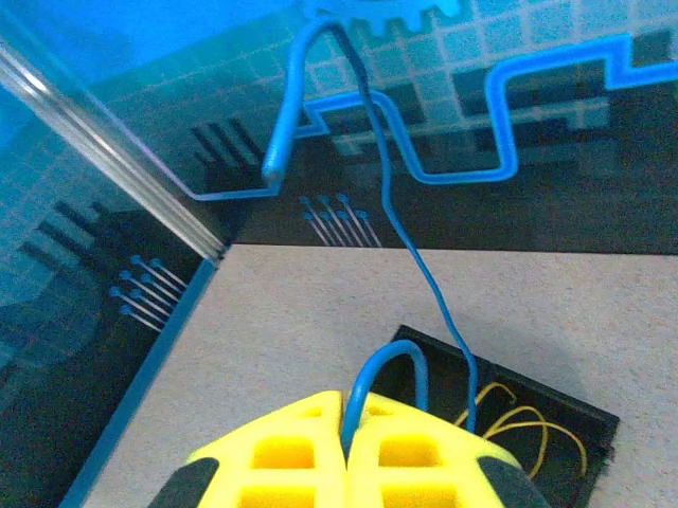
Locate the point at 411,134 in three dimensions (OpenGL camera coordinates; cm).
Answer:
(8.5, 14.7, -49.5)

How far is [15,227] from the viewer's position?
64.9cm

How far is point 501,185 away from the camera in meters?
0.507

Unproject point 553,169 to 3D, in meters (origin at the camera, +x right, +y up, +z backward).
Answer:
(0.238, 0.099, -0.461)

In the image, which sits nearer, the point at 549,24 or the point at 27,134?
the point at 549,24

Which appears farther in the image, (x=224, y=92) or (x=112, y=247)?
(x=112, y=247)

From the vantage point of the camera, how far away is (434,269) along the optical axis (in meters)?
0.641

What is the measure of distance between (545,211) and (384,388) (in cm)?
29.9

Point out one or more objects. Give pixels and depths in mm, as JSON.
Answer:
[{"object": "box", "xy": [505, 400], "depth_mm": 463}]

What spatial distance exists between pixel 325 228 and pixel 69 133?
0.466 meters

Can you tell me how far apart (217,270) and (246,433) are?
88.6cm

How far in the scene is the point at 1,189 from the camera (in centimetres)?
63.3

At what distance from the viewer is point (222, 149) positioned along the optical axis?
2.139ft

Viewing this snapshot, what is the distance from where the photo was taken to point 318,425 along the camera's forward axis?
0.241ft

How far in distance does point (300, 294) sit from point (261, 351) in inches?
4.68

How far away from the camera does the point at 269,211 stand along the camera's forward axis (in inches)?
29.66

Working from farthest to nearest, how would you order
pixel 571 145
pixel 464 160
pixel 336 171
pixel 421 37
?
pixel 336 171, pixel 464 160, pixel 571 145, pixel 421 37

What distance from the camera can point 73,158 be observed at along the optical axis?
2.350 ft
